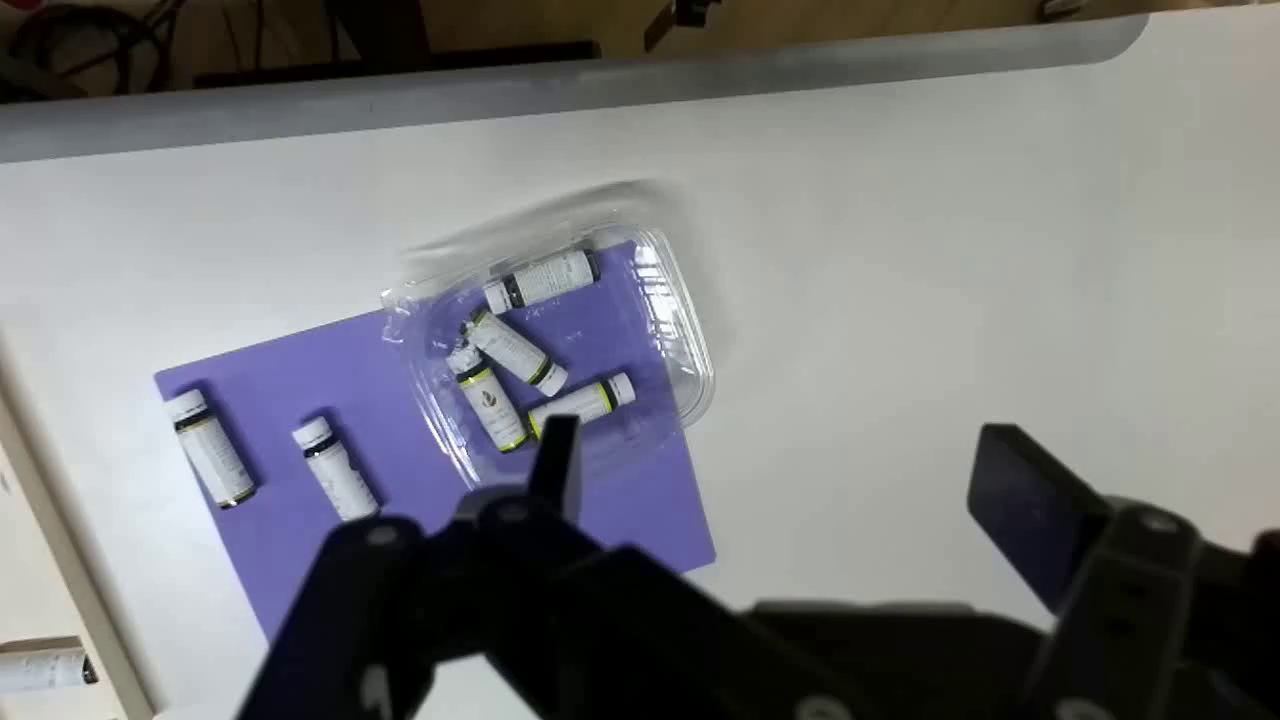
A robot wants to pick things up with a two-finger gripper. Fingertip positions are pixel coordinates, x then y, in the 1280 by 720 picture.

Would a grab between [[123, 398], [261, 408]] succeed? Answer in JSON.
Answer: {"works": true}

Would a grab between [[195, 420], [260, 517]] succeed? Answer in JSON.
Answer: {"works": false, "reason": "finger_hits_object"}

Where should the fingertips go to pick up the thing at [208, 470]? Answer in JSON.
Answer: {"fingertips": [[182, 462], [249, 430]]}

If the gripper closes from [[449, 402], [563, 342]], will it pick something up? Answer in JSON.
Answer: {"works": true}

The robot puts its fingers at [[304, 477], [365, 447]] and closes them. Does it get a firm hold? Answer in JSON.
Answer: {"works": true}

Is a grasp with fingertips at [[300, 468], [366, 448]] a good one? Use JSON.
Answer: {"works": true}

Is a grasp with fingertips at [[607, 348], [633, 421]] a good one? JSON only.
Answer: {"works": true}

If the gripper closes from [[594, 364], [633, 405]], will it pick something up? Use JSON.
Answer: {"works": true}

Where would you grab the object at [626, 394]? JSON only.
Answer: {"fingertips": [[587, 367], [606, 421]]}

